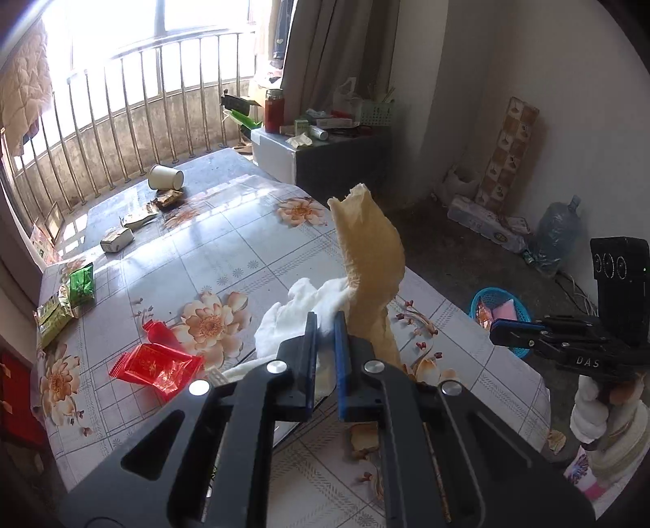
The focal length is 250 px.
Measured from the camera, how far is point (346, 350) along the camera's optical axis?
0.291 ft

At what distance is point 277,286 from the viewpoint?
305 millimetres

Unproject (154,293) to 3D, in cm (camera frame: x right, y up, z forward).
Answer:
(-23.3, -4.8, 27.7)

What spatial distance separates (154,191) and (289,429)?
62.4 cm

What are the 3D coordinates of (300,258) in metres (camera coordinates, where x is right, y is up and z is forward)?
(-0.036, 0.000, 0.342)

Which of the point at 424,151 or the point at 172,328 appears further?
the point at 424,151

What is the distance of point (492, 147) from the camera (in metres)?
1.212

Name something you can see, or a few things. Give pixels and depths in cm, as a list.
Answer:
- tissue wad (296,320): 14.6 cm
- tabletop (252,252): 34.3 cm

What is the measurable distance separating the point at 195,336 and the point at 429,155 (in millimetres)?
1316

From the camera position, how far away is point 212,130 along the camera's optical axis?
169.0cm

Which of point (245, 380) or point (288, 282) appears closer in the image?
point (245, 380)

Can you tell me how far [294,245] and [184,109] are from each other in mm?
1835

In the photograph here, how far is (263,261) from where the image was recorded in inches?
13.12

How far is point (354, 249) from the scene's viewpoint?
123 mm

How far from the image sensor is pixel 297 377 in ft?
0.247

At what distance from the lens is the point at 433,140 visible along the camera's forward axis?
110.4 cm

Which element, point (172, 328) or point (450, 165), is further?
point (450, 165)

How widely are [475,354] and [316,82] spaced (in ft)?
3.934
